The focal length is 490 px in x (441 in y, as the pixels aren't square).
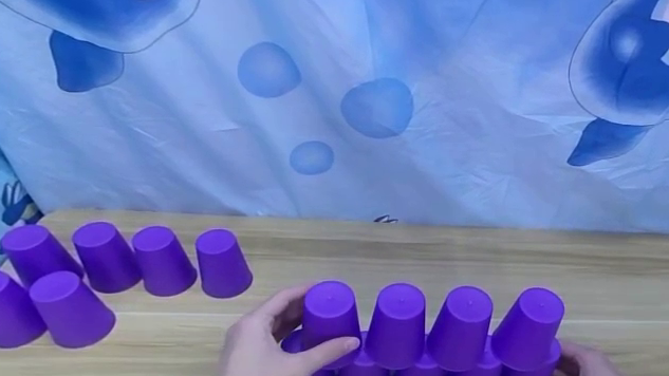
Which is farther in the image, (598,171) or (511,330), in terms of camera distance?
(598,171)

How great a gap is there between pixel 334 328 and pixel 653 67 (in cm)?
46.0

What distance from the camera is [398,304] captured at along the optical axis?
427 mm

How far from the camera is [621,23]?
46.7 cm

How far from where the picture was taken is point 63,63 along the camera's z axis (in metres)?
0.612

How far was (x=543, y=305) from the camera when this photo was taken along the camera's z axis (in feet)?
1.364

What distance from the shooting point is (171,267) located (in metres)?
0.630

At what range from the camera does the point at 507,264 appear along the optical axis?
0.683 metres

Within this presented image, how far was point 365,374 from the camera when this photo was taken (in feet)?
1.577

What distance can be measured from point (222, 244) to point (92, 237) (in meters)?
0.140

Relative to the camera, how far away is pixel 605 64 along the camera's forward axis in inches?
19.86

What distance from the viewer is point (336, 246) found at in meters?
0.720

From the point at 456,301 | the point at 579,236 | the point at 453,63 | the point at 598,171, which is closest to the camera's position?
the point at 456,301

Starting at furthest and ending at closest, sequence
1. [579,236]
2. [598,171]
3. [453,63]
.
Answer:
[579,236] > [598,171] > [453,63]

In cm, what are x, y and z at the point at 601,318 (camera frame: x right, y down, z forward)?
(35.4, 19.4, 59.7)

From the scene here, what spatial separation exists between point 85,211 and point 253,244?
0.243m

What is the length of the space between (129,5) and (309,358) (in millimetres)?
419

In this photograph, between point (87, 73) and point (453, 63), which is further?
point (87, 73)

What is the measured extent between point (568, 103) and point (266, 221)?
46.2cm

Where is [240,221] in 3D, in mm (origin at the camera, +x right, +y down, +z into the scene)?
(-134, 56, 767)

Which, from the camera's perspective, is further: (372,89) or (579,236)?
(579,236)

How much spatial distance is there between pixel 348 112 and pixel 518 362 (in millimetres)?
361

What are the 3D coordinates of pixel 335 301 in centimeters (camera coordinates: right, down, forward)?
(0.1, 10.8, 42.7)
